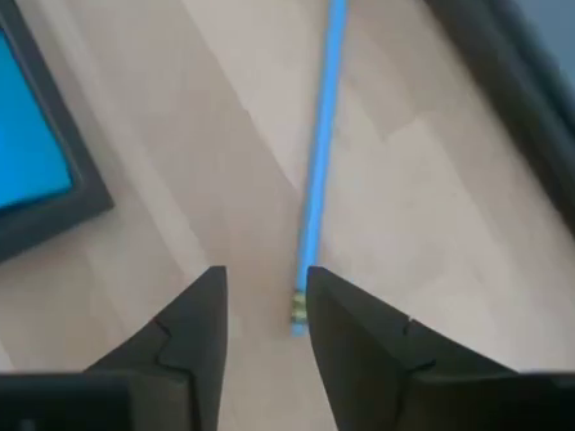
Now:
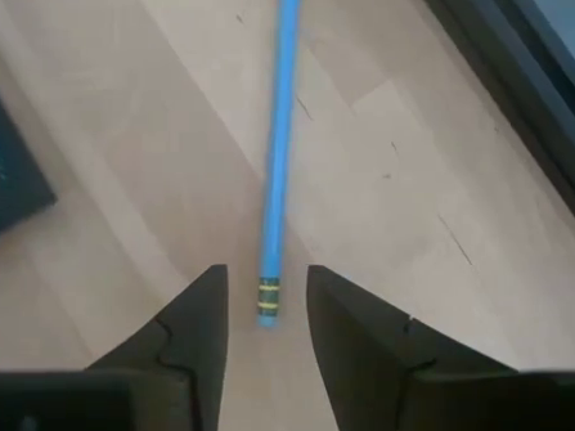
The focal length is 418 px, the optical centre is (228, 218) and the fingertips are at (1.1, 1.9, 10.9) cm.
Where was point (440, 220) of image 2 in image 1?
[458, 244]
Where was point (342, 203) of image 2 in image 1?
[372, 224]
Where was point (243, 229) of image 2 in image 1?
[282, 240]
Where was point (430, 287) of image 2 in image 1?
[446, 303]
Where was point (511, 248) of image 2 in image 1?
[520, 271]
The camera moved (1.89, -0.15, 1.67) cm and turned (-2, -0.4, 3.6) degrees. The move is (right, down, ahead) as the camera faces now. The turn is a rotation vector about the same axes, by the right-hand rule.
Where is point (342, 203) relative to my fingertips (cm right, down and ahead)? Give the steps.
Match in image 1: (372, 224)
Lens distortion: small
With the camera's turn undone = (372, 224) rotated by (2, 0.4, -3.6) degrees = (375, 200)
Parallax in x = 375 − 342 = 33 px
Pixels from centre = 375 − 228 = 147 px
Depth = (focal length × move right − pixels from centre × move ahead) / parallax = (418 × 1.89 − 147 × 1.67) / 33 = (790.02 − 245.49) / 33 = 544.53 / 33 = 16.5 cm
Right of the camera = (x − centre x) × depth / focal length = (342 − 228) × 16.5 / 418 = 4.5 cm
Down from the camera = (y − centre y) × depth / focal length = (203 − 218) × 16.5 / 418 = -0.6 cm
From the fingertips = (right, down, depth) − fingertips = (4.5, -0.6, 16.5) − (1.1, 1.9, 10.9) = (3.4, -2.5, 5.6) cm
If I closed now, would that point be between the fingertips? no
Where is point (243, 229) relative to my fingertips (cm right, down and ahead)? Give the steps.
Match in image 1: (282, 240)
Lens distortion: small
With the camera's turn undone = (282, 240) rotated by (2, 0.4, -3.6) degrees = (286, 222)
Parallax in x = 286 − 243 = 43 px
Pixels from centre = 286 − 228 = 58 px
Depth = (focal length × move right − pixels from centre × move ahead) / parallax = (418 × 1.89 − 58 × 1.67) / 43 = (790.02 − 96.86) / 43 = 693.16 / 43 = 16.1 cm
Right of the camera = (x − centre x) × depth / focal length = (243 − 228) × 16.1 / 418 = 0.6 cm
Down from the camera = (y − centre y) × depth / focal length = (229 − 218) × 16.1 / 418 = 0.4 cm
From the fingertips = (right, down, depth) − fingertips = (0.6, 0.4, 16.1) − (1.1, 1.9, 10.9) = (-0.5, -1.5, 5.2) cm
If I closed now, would that point be between the fingertips? no
